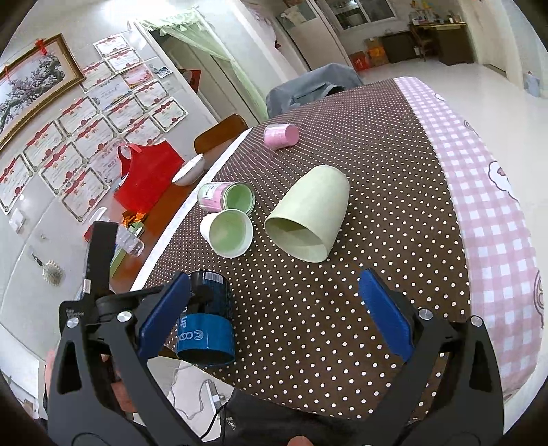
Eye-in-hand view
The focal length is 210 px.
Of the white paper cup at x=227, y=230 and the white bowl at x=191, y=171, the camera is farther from the white bowl.
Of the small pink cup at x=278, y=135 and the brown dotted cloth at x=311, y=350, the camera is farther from the small pink cup.
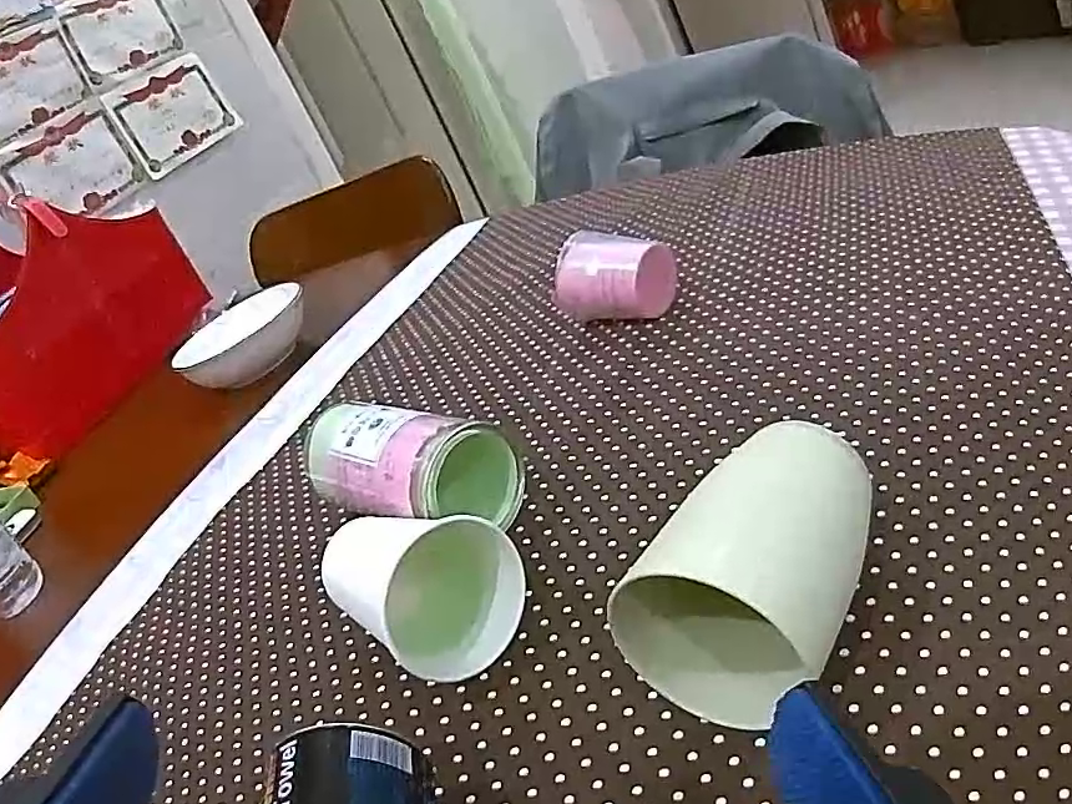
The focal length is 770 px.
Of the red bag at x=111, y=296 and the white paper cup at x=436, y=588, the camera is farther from the red bag.
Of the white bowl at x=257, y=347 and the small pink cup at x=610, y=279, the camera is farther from the white bowl.
